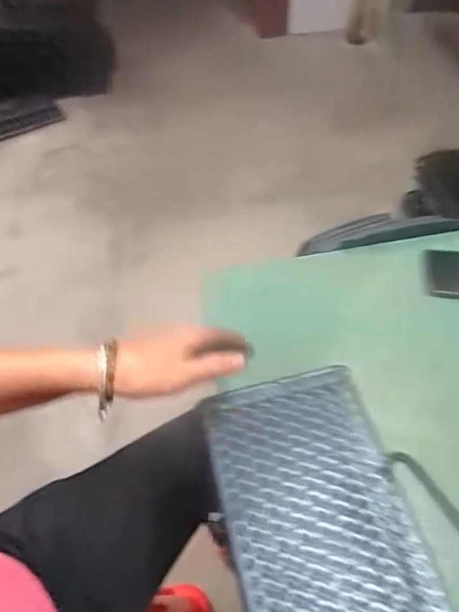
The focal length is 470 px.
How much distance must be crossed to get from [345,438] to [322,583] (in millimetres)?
109

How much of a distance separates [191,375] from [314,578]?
17.3 centimetres

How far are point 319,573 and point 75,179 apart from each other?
5.399 feet

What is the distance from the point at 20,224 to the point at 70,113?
0.618 m

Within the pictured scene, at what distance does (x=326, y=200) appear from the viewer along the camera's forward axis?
5.430ft

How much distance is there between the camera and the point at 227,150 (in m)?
1.819

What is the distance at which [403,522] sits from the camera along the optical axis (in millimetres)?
363

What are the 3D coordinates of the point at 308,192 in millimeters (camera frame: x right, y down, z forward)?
(292, -417, 1675)

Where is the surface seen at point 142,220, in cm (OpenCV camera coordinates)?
(-30.2, -30.0, 163.8)

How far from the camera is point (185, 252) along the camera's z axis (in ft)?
5.271

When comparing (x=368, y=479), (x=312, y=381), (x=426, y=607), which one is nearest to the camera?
(x=426, y=607)

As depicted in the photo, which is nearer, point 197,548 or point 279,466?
point 279,466

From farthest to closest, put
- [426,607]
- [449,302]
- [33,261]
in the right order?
1. [33,261]
2. [449,302]
3. [426,607]

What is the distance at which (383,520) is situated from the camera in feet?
1.196

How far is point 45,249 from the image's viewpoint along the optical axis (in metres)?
1.576

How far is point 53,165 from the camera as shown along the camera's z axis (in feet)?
5.921

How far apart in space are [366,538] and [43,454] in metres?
0.754

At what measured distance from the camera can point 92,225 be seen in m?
1.644

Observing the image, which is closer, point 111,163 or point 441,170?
point 441,170

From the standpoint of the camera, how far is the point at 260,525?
1.184 ft

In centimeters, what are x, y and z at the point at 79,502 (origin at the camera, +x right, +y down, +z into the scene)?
(-16.3, 21.3, 53.0)

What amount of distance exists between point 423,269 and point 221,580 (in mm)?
759

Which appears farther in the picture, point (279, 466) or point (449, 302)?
point (449, 302)
